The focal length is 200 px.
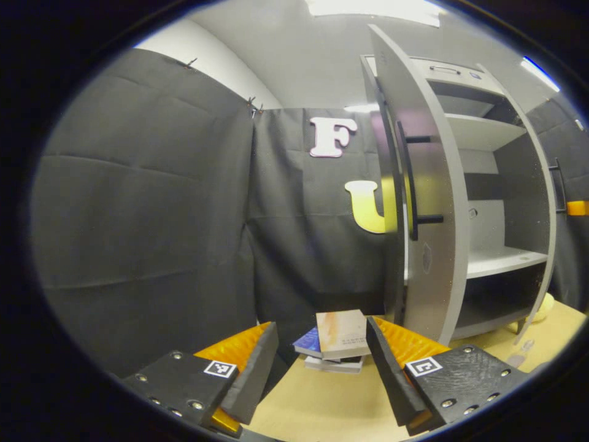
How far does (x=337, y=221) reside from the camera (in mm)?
916

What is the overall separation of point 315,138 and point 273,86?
2.146 meters

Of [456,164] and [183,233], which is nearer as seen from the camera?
[456,164]

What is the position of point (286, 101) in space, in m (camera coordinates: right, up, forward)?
(-0.198, 2.228, 2.680)

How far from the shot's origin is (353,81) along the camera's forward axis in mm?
1985

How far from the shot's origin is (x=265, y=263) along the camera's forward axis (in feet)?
3.162

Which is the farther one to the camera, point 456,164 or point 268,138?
point 268,138

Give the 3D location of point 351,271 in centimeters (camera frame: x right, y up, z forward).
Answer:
(26.7, -26.9, 86.9)

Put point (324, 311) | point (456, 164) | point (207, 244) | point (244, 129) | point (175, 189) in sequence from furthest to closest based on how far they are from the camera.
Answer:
point (244, 129) → point (324, 311) → point (207, 244) → point (175, 189) → point (456, 164)

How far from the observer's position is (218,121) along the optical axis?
86.7cm

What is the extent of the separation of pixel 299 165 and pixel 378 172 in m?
0.428

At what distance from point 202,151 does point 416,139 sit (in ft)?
2.834

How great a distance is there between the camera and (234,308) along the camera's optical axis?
797mm

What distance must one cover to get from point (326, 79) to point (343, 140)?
1.970 m

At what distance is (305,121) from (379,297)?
1.233 metres

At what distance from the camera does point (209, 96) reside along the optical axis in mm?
797

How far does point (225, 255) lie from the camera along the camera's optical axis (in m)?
0.828

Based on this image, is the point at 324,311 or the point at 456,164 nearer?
the point at 456,164

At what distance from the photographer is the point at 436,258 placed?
0.188 metres

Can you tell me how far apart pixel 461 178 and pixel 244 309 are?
993mm

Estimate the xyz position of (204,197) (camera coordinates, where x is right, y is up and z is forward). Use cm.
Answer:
(-39.0, 11.4, 77.3)

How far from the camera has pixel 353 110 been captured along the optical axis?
3.661 ft

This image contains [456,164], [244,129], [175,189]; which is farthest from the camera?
[244,129]
